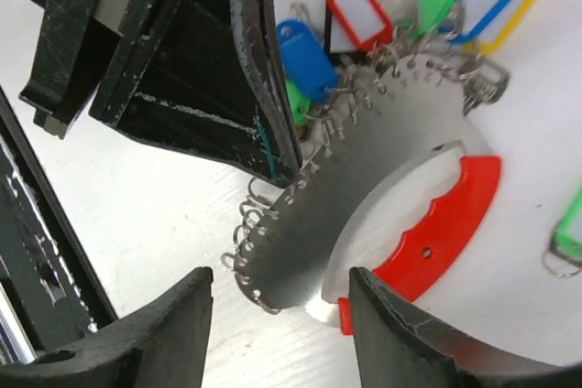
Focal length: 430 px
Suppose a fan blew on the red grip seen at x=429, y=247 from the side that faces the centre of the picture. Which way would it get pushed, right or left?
Right
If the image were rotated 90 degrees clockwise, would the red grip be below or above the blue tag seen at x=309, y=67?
Below
